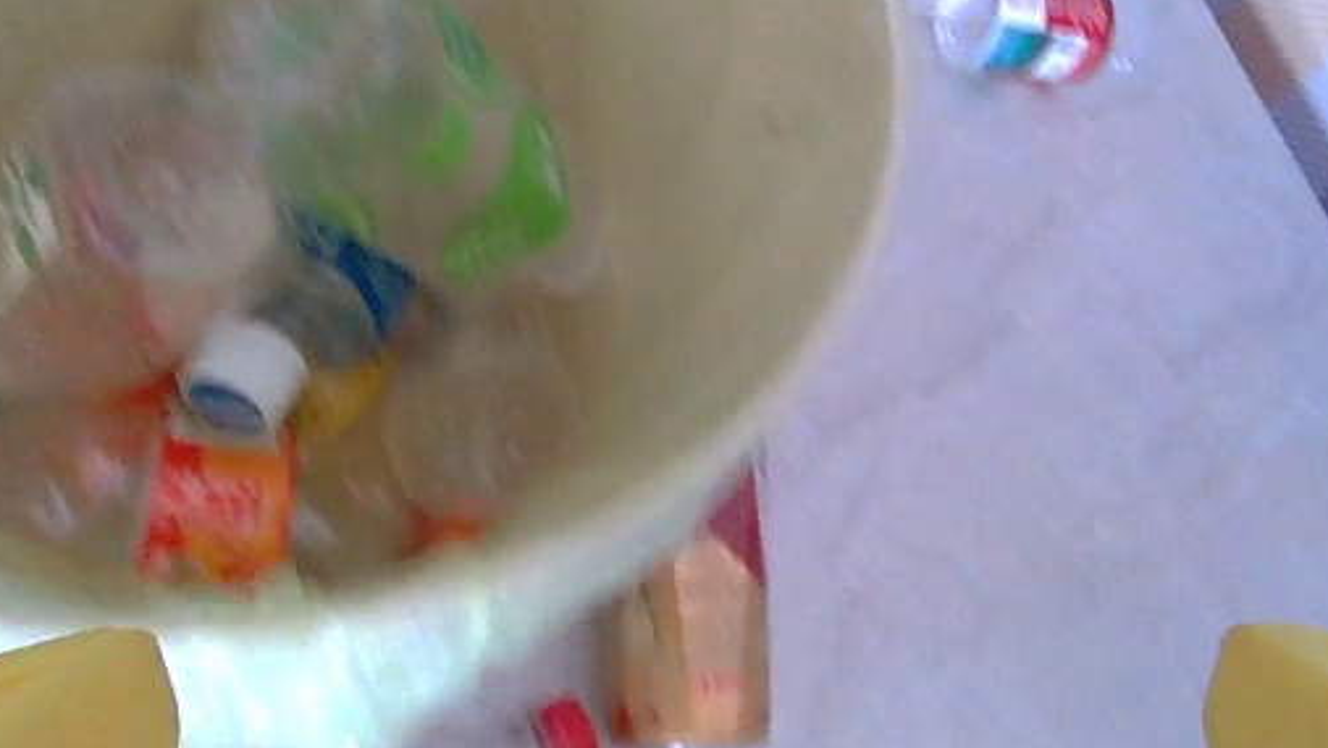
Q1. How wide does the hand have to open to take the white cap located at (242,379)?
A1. Around 3.0 centimeters.

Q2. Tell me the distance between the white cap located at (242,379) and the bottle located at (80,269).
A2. Around 6.1 centimeters.

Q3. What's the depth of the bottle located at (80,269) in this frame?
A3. Around 24.9 centimeters.

